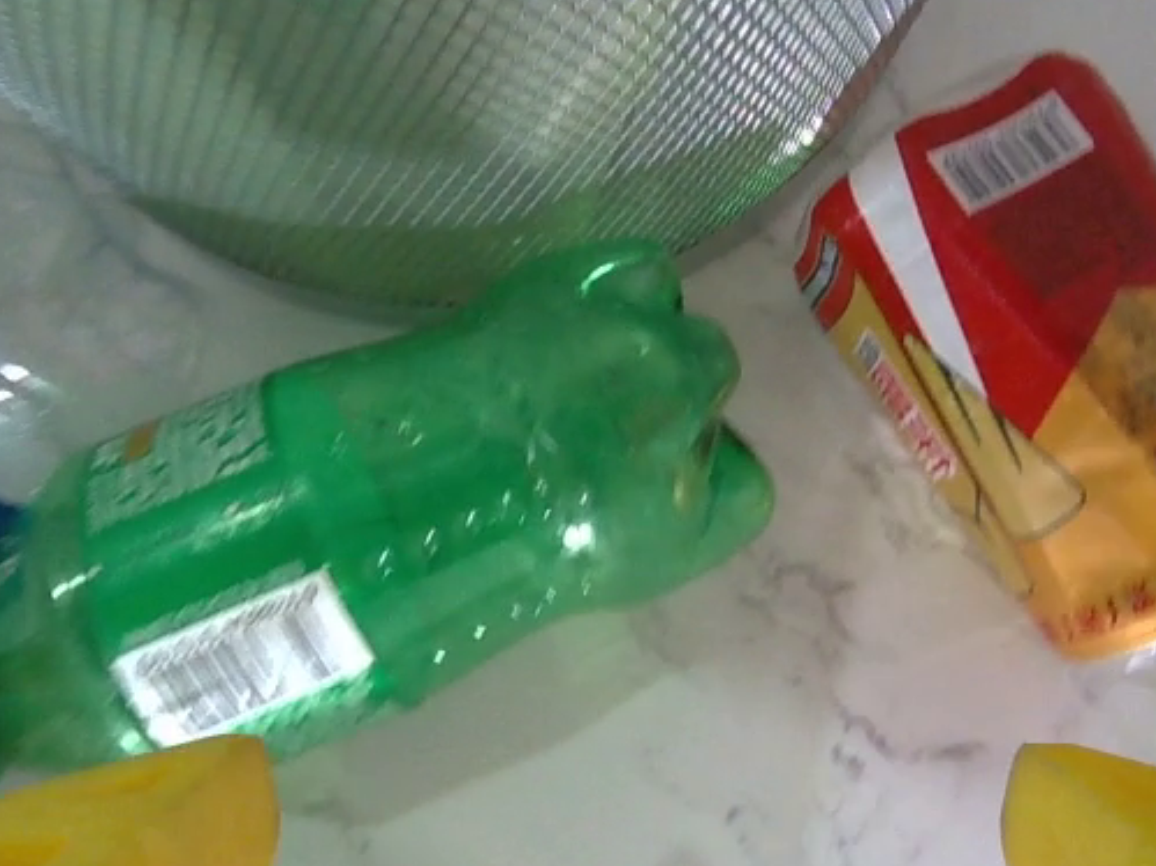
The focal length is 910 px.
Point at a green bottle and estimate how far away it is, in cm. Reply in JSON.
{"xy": [404, 545], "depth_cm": 13.3}
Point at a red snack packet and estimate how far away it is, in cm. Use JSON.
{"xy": [1076, 360], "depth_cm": 13.7}
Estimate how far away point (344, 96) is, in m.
0.116
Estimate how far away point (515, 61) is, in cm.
11.6
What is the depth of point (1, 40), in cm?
11.1
